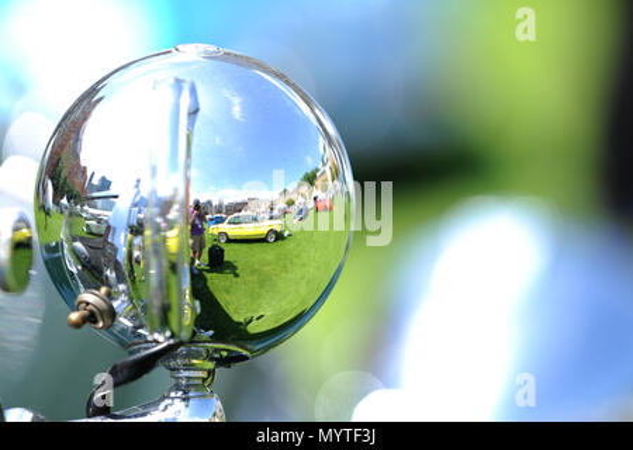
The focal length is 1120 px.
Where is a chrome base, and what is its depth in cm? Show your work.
Position in the image: (176, 402)
Opposite edges: (79, 421), (217, 395)
Size in pixels = sqrt((217 - 79)**2 + (421 - 395)**2) = 140 px
True size ~ 9.0 cm
Depth = focal length * true size / size in pixels = 1120 * 9.0 / 140 = 72.0 cm
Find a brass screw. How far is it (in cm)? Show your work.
Position in the image: (93, 310)
Opposite edges: (68, 324), (109, 300)
Size in pixels = sqrt((109 - 68)**2 + (324 - 300)**2) = 48 px
True size ~ 2.9 cm
Depth = focal length * true size / size in pixels = 1120 * 2.9 / 48 = 67.7 cm
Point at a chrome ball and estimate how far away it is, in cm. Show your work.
Position in the image: (196, 203)
Opposite edges: (49, 144), (342, 262)
Size in pixels = sqrt((342 - 49)**2 + (262 - 144)**2) = 316 px
True size ~ 19.3 cm
Depth = focal length * true size / size in pixels = 1120 * 19.3 / 316 = 68.4 cm
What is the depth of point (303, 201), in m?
0.701
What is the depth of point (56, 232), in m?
0.713
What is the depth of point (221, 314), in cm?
69.1
